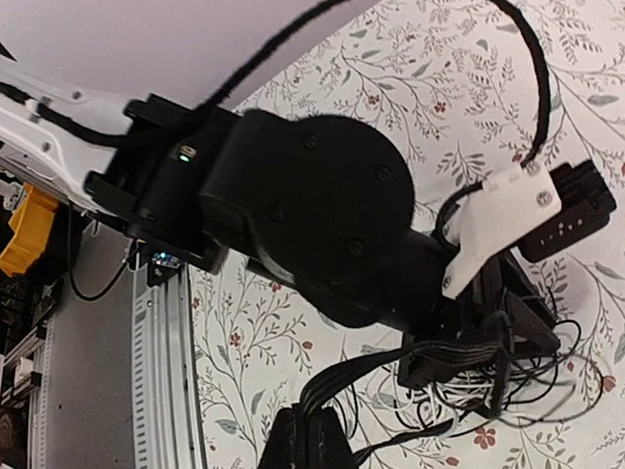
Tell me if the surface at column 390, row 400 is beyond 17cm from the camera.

yes

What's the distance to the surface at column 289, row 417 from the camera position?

8.7cm

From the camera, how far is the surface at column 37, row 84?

18.7cm

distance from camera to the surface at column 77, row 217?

81.7cm

